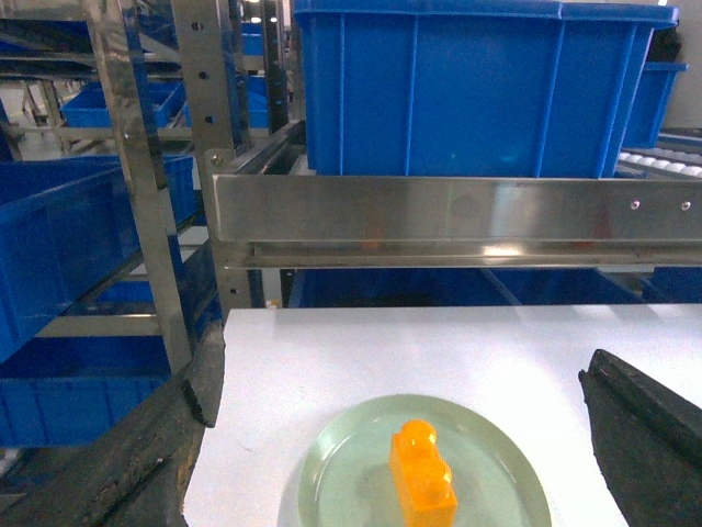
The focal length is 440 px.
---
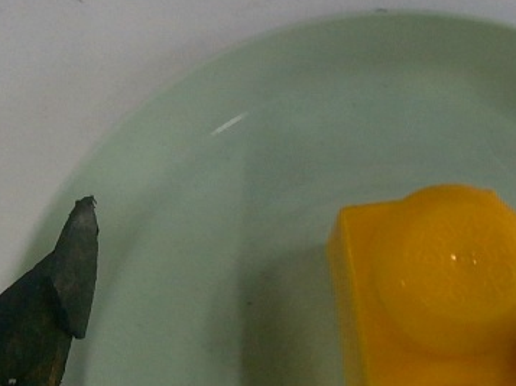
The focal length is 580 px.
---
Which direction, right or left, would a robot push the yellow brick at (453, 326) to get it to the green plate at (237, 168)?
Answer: left
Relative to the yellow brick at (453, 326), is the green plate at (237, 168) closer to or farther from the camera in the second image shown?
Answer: farther
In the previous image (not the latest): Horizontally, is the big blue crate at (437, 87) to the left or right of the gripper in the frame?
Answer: right
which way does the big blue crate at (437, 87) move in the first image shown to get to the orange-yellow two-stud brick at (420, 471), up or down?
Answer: down
